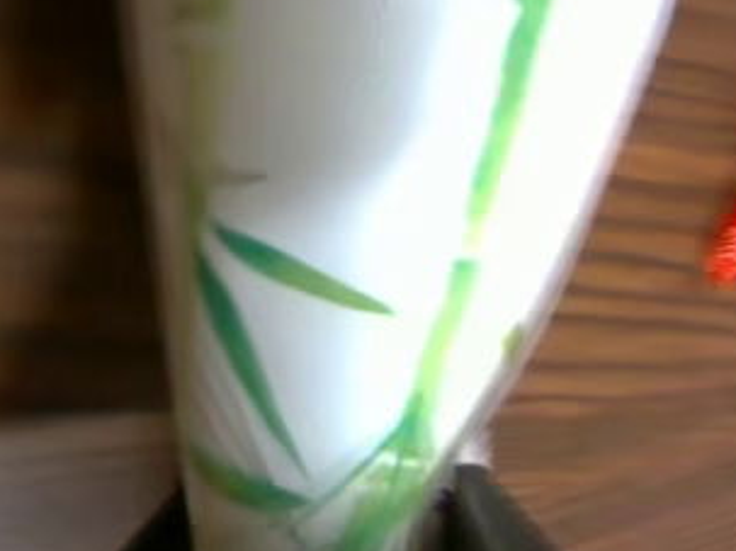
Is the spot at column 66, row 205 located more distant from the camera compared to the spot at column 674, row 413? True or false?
False.
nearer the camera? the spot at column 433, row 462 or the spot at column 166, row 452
The spot at column 433, row 462.
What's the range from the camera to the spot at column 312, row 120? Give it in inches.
2.4 inches.
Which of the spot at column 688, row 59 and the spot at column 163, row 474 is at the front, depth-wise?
The spot at column 163, row 474.
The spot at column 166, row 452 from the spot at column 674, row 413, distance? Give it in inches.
4.7 inches.
